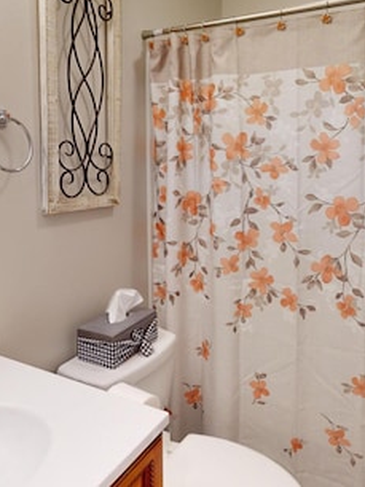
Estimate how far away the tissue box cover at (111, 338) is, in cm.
136.7
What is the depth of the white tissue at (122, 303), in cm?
148.5
